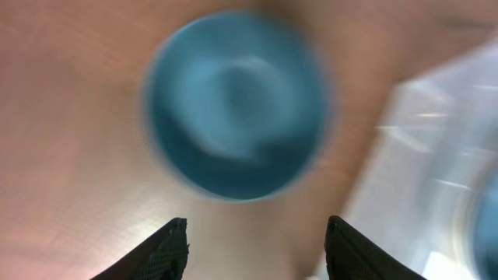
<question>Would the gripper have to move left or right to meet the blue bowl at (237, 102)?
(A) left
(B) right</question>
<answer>A</answer>
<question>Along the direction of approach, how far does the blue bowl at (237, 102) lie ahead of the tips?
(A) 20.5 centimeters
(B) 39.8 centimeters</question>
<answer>A</answer>
